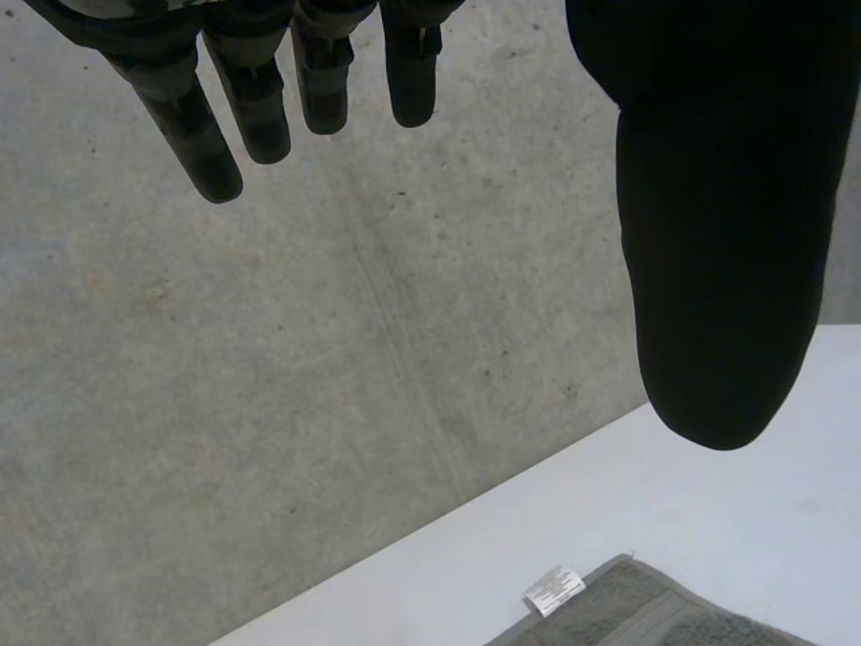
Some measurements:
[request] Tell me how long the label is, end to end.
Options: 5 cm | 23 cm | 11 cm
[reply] 5 cm
